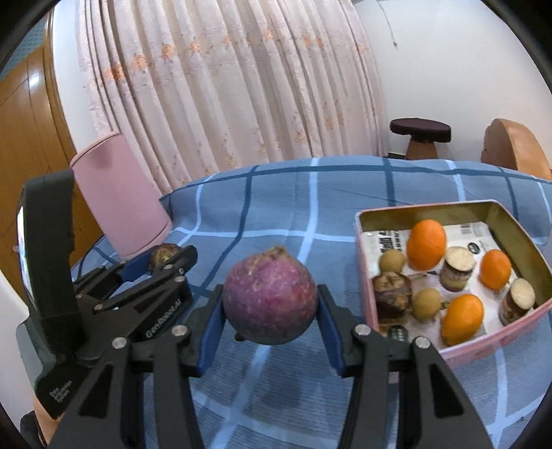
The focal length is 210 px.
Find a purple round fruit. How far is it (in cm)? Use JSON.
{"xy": [269, 293], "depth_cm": 8.6}
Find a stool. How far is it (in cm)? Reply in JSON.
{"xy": [424, 131], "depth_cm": 125.0}
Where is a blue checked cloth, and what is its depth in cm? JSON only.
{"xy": [259, 396], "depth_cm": 12.3}
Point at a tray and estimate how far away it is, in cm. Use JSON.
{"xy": [395, 219], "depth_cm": 19.3}
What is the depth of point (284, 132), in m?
1.24
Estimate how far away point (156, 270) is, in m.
0.14
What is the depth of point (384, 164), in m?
0.24
